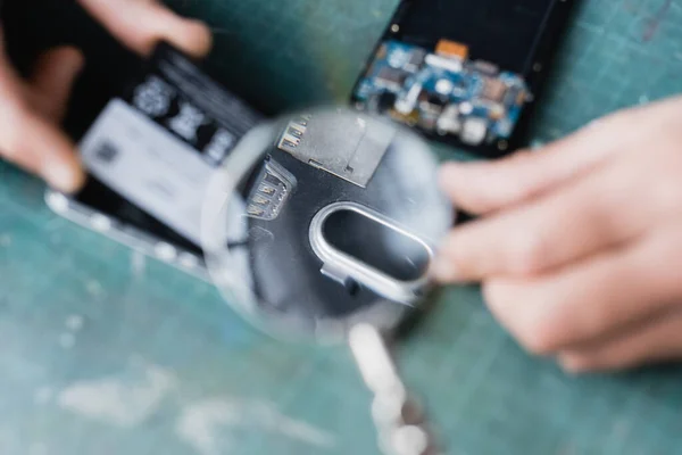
width across the white label sticker @ (148,167): 0.031 m
width across the phone battery @ (166,139): 0.052 m
the disassembled phone component @ (445,92) major axis length: 0.055 m
